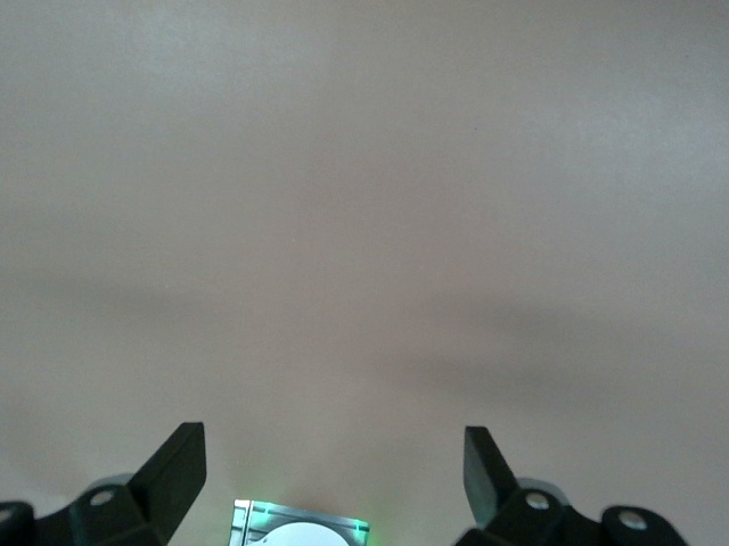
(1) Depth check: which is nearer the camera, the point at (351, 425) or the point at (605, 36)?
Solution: point at (605, 36)
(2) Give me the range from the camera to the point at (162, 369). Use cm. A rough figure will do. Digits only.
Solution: 58
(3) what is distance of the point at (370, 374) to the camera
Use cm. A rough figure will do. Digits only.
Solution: 57
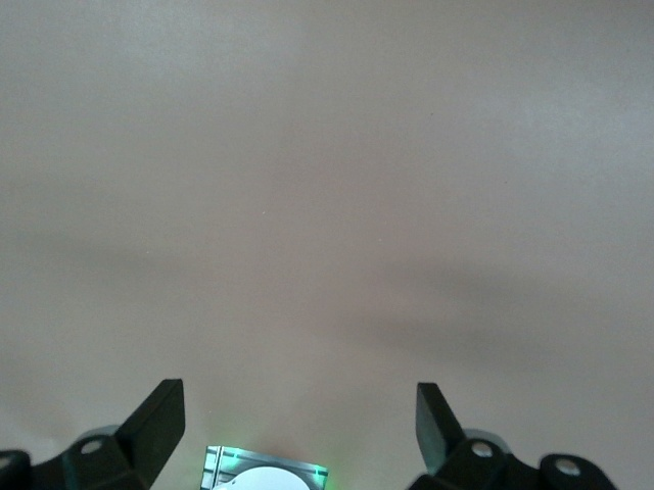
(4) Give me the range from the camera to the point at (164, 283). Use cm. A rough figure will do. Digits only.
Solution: 55
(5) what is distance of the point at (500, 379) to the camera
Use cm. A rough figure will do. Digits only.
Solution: 58
